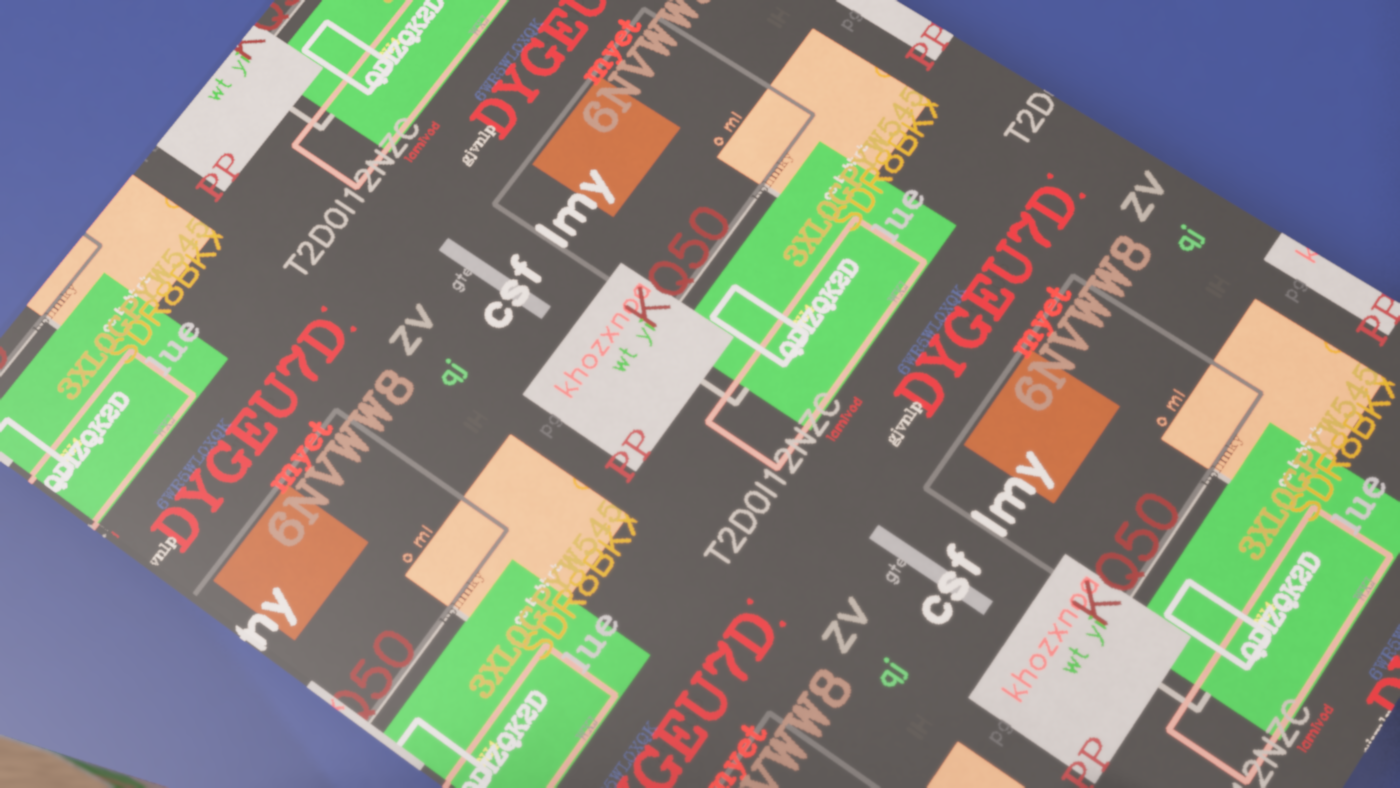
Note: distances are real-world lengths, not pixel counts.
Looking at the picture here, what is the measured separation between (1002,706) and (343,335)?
10.1 cm

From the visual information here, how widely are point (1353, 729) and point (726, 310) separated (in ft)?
0.319

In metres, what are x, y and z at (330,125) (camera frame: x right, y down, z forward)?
(-0.052, -0.038, 0.296)

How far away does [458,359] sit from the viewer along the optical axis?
0.285 meters

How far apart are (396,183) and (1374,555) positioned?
140mm

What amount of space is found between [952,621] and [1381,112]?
100 mm

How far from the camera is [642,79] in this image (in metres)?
0.295

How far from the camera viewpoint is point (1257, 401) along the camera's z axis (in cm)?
27.6

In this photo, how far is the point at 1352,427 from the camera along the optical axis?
27.4 cm

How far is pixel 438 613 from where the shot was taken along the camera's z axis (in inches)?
10.85

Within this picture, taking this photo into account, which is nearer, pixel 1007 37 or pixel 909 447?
pixel 909 447

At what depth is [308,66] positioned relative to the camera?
0.981 feet

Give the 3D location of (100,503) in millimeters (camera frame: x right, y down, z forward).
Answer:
(-81, 15, 283)

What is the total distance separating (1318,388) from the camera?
276 mm

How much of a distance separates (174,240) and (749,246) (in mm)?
80

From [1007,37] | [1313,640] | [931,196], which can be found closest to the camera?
[1313,640]

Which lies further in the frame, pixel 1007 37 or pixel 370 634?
pixel 1007 37

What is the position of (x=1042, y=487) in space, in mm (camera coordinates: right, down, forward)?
(45, 12, 275)

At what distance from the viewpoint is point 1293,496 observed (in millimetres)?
272

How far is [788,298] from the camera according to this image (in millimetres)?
284

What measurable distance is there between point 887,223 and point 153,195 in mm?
103

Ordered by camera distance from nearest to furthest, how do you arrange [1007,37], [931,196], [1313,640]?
[1313,640] → [931,196] → [1007,37]
